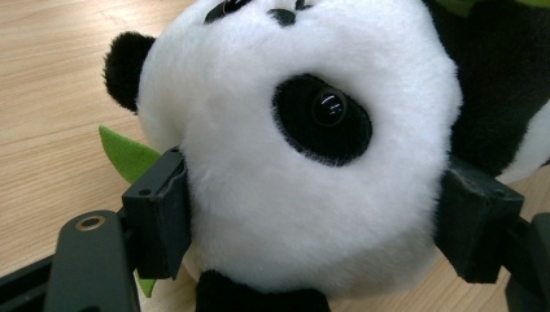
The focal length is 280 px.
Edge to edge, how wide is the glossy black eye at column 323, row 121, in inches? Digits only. 0.7
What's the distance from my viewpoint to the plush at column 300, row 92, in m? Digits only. 0.070
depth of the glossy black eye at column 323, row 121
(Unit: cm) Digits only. 7.0
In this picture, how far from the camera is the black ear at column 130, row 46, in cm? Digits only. 9.4
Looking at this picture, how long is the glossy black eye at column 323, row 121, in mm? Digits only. 26
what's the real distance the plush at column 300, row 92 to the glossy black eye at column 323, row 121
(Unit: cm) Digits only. 0.9
